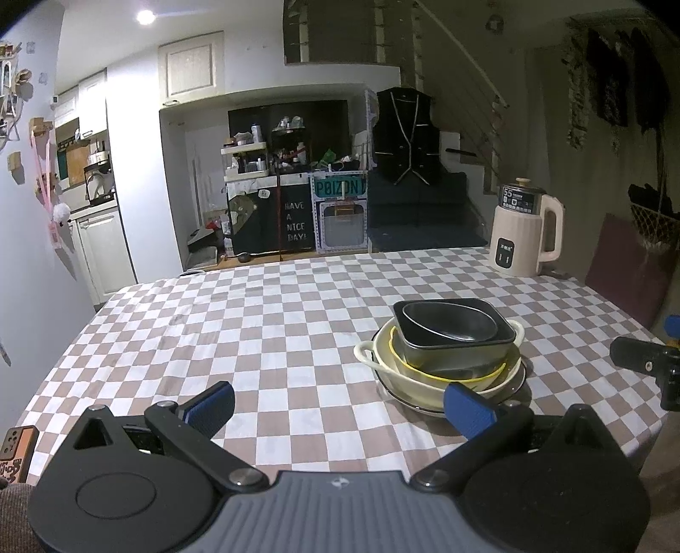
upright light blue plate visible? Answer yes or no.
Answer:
no
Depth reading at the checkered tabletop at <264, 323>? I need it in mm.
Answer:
505 millimetres
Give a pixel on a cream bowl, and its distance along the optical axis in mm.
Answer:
<423, 387>, 282 millimetres
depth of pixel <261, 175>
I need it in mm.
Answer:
1888 millimetres
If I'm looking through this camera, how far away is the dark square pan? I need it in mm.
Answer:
294 millimetres
